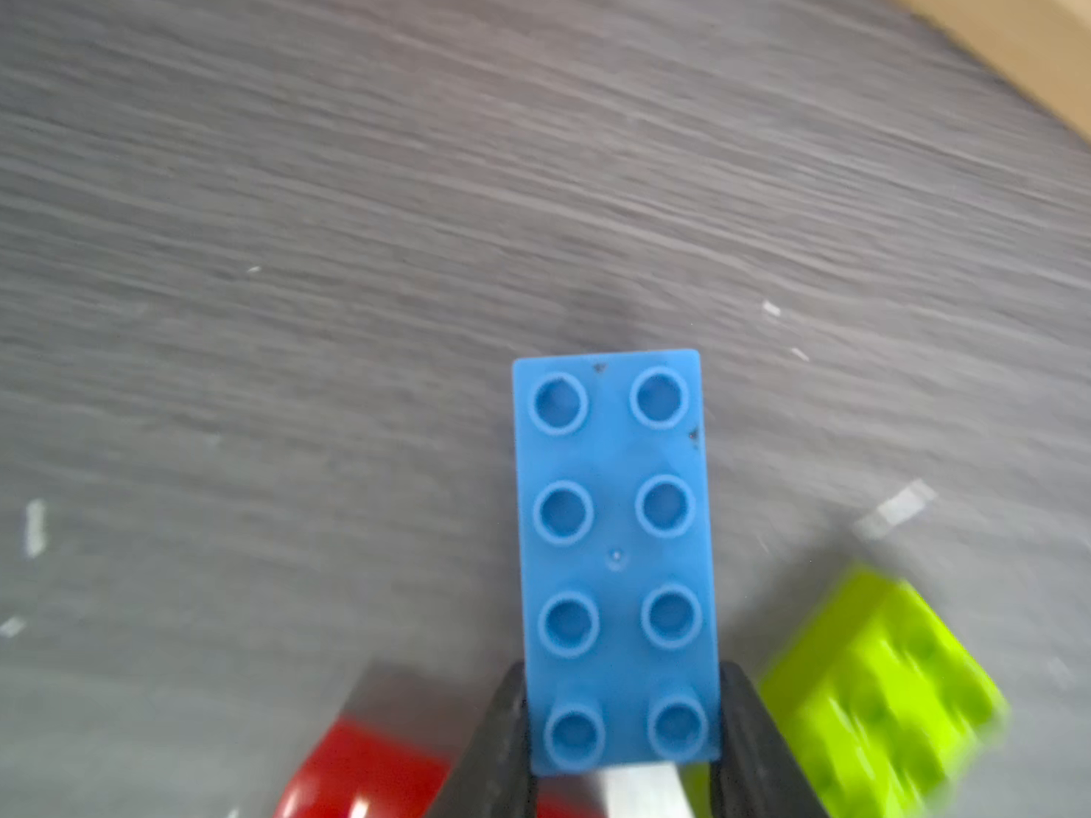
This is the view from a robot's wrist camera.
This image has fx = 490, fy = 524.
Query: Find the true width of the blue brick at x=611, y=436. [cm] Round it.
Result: 3
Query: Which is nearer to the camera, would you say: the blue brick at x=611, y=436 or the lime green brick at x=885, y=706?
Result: blue brick
